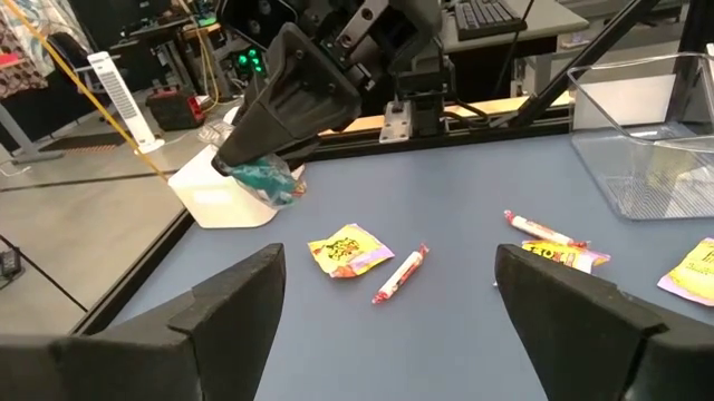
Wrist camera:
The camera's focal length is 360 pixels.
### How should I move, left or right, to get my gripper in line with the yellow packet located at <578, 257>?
Right.

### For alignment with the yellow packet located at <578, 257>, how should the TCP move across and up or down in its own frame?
Right by 181 mm and down by 97 mm.

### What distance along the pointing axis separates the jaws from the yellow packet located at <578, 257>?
184 mm.

